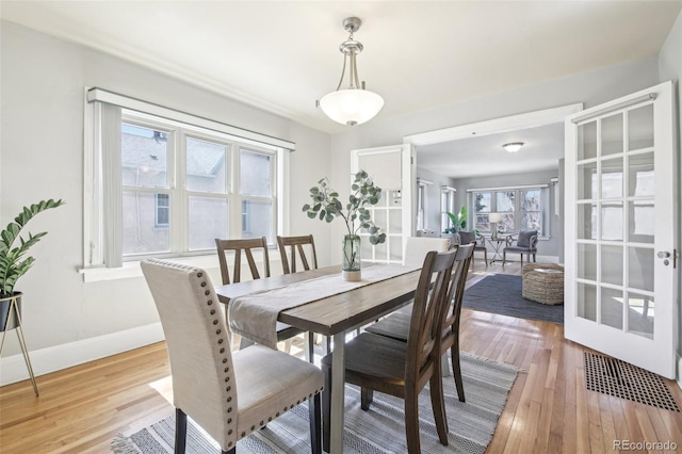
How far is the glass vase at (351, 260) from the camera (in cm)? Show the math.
Edge pixels: (351, 234), (351, 281)
Real span ≈ 30.0 cm
Span in pixels = 281 - 234 = 47 px
Focal length ≈ 310 px
Depth = focal length · real span / span in pixels = 310 · 30.0 / 47 = 197.9 cm
